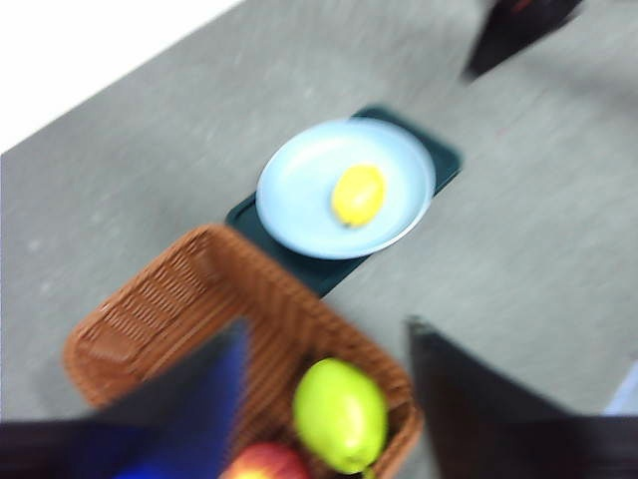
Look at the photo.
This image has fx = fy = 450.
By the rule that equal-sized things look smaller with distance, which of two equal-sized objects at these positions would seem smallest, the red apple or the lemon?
the lemon
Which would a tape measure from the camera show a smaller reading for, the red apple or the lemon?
the red apple
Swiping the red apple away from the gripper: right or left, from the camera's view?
left
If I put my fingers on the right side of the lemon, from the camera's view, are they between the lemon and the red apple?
no
